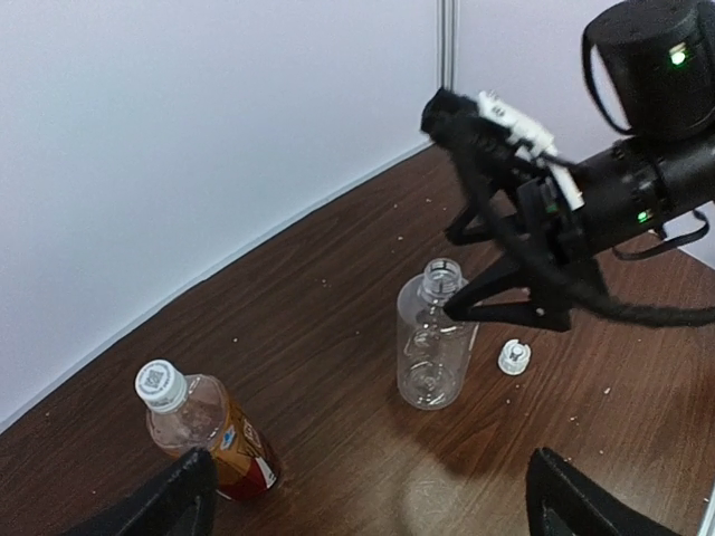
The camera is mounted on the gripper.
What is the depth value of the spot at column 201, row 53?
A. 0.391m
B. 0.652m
A

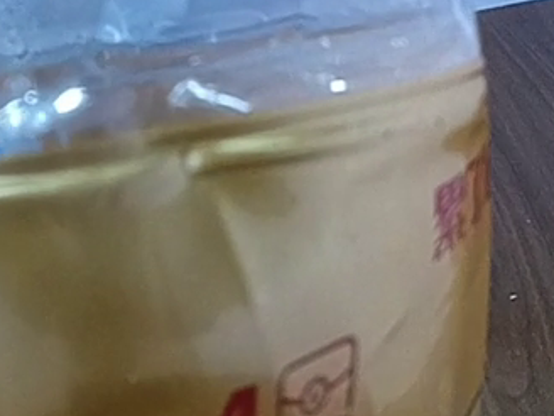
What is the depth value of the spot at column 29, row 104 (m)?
0.031m

